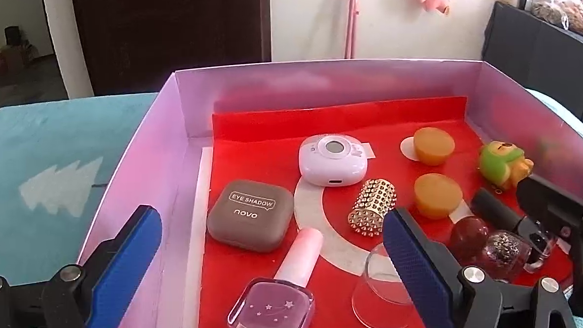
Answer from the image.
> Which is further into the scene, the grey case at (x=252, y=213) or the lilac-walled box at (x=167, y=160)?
lilac-walled box
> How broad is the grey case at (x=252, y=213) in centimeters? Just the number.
4.8
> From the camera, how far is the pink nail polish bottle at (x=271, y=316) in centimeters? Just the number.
11.7
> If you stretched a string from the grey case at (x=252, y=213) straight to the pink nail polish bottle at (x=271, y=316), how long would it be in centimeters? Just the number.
6.9
